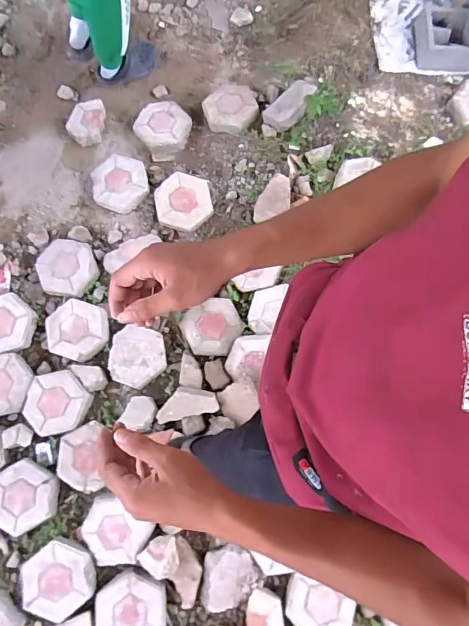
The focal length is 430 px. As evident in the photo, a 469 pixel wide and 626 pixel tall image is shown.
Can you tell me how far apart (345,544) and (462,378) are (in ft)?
0.775

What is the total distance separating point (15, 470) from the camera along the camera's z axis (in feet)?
4.413

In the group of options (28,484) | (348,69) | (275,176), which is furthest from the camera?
(348,69)

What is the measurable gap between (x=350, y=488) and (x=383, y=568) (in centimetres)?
6.8

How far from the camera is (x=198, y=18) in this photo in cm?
176.8

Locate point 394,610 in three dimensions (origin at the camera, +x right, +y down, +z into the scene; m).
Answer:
(0.134, 0.249, 0.359)

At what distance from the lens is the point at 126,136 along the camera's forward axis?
5.443 feet

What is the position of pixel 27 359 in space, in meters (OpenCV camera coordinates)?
(-0.703, 0.158, 1.457)

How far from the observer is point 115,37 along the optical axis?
1.490m

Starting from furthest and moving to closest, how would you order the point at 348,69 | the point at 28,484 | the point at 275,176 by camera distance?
1. the point at 348,69
2. the point at 275,176
3. the point at 28,484

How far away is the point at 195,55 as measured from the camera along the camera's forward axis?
1.759 metres

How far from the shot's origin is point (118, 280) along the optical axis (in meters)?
0.443

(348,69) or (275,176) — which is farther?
(348,69)

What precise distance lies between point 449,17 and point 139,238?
1.553 meters

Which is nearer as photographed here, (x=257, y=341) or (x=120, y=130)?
(x=257, y=341)

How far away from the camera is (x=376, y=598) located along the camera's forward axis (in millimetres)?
364

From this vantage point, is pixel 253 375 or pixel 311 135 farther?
pixel 311 135

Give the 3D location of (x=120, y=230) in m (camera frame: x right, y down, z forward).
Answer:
(-0.418, -0.301, 1.569)

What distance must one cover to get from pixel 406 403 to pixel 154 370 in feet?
4.123

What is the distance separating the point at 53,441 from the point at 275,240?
4.149ft

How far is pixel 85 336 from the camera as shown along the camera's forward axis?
4.766 ft

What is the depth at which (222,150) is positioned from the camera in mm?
1649

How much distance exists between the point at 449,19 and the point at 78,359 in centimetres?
197.7
